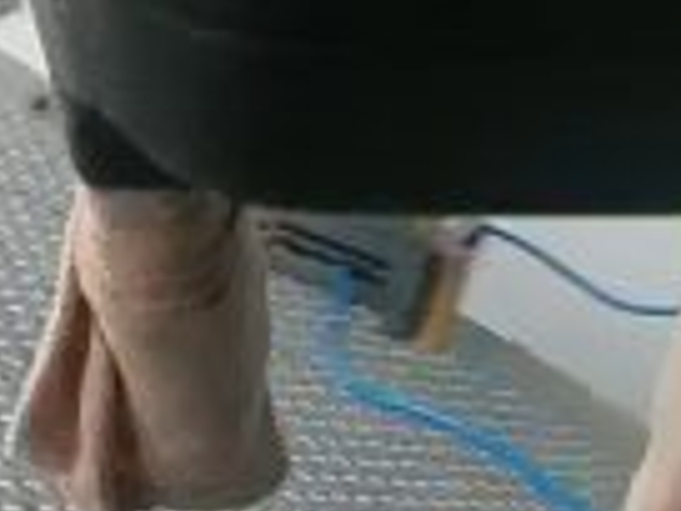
Is distance camera to point (22, 378) smaller than 150 centimeters?
yes
Is point (628, 438) farther from the camera than point (358, 288)?
yes
What's the depth to point (483, 408)? Round it.
approx. 85 centimeters
Report the depth value at point (628, 463). Round it.
approx. 87 centimeters
what is distance between point (483, 408) and point (22, 378)
Round it.
approx. 28 centimeters
dist point (358, 288) to point (628, 463)? Round it.
approx. 56 centimeters
